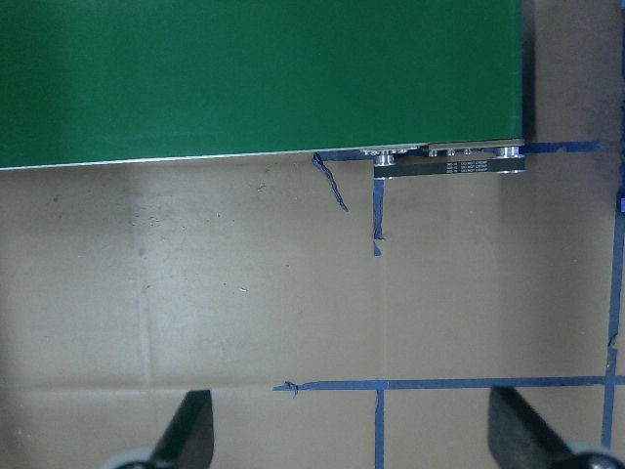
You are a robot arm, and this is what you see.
1. Depth estimate for the spot at <369, 422>, please. Measure in cm. Return JSON.
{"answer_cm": 48.4}
2. The spot at <212, 186>: more than 20 cm from the lens or not? Return JSON.
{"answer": true}
3. How far does the spot at <294, 418> lie from the point of view of this shot? Measure in cm. Return JSON.
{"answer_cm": 48.7}
4. Tell me how far into the scene the spot at <6, 199> sits, measured from the camera. Measure in cm. Return JSON.
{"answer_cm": 46.8}
5. How far do you reckon the spot at <102, 391> is from the spot at <6, 199>? Measure in cm. Return JSON.
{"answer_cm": 22.6}
6. Range to the spot at <497, 288>? Measure in cm. Return JSON.
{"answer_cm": 46.0}
7. Tell me how far it is between the spot at <396, 282> and the spot at <294, 418>. Measure in cm. Return JSON.
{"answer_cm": 18.4}
8. Give me the depth of the spot at <396, 282>. Measure in cm. Return JSON.
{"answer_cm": 46.4}
